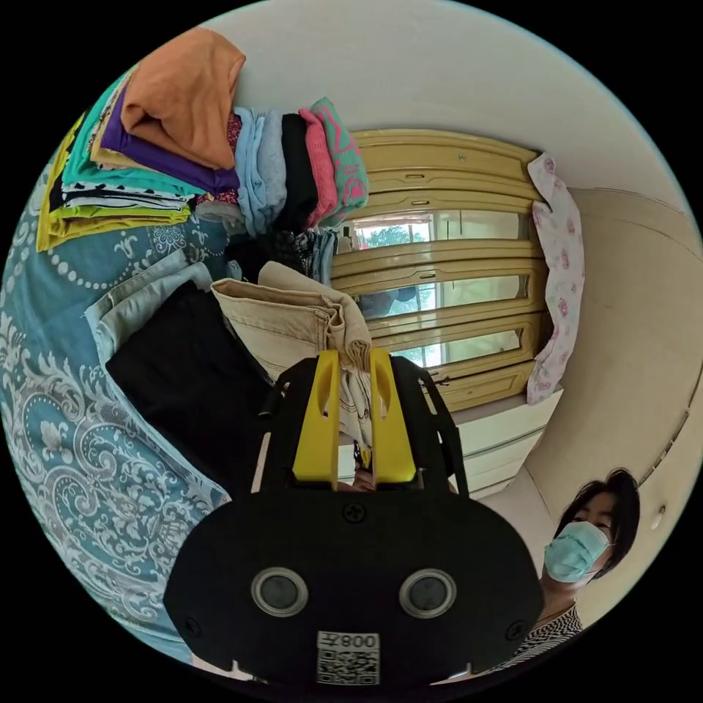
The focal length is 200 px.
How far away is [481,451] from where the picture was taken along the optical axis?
7.307ft

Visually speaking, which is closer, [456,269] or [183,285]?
[183,285]

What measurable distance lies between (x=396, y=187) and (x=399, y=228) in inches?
10.85

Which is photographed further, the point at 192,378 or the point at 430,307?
the point at 430,307

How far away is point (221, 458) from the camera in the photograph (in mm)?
398

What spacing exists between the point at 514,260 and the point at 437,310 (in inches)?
32.77

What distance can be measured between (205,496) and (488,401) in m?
2.433

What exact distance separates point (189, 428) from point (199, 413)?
0.044 m

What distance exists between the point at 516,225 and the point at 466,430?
205.8cm

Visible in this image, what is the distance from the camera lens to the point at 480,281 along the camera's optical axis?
1391mm

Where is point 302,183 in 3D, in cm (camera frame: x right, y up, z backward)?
(-18.5, 61.4, -54.9)

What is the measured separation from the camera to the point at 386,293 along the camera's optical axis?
55.93 inches

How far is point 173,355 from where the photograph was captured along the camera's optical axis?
11.96 inches

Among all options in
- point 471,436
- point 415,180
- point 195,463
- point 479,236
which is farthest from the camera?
point 471,436

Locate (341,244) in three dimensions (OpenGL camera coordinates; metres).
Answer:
(-0.089, 0.731, -1.201)

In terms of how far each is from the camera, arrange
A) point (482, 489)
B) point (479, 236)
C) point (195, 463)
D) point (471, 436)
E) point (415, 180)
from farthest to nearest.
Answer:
point (482, 489), point (471, 436), point (479, 236), point (415, 180), point (195, 463)

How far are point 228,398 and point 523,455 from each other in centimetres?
398.9

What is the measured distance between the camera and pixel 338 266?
1260 mm

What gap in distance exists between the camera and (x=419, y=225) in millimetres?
1164

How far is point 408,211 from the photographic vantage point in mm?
1066

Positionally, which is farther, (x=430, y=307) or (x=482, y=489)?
(x=482, y=489)

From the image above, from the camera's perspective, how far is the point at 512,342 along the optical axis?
1.648 meters

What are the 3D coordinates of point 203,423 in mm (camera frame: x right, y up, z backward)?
(-347, -148, -376)
